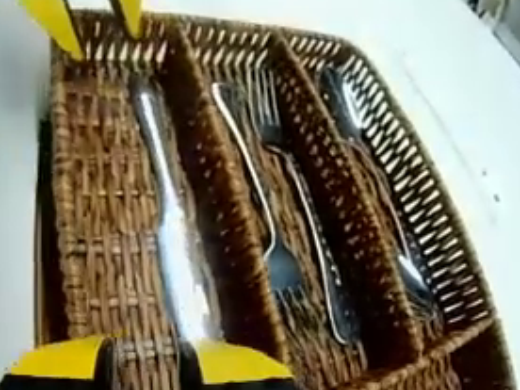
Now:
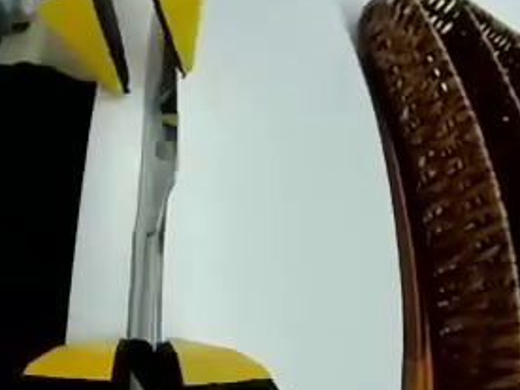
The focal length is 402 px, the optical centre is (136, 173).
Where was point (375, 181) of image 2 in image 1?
[34, 244]
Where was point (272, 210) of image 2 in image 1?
out of view
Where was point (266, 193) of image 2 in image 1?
out of view
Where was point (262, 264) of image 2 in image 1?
out of view
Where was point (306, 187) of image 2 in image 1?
out of view
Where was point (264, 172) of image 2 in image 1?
out of view
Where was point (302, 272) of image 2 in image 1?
out of view
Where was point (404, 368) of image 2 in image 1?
out of view
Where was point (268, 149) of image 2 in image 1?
out of view
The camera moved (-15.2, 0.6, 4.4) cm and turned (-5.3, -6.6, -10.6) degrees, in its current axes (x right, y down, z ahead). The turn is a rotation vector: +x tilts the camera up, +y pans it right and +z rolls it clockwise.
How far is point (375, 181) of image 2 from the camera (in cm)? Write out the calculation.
Match in image 1: (34, 244)
Lens distortion: too large to triangulate
Depth by eye ≈ 17.2 cm
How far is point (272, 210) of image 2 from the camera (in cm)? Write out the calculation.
Match in image 1: out of view, so can't triangulate
Depth by eye ≈ 15.4 cm
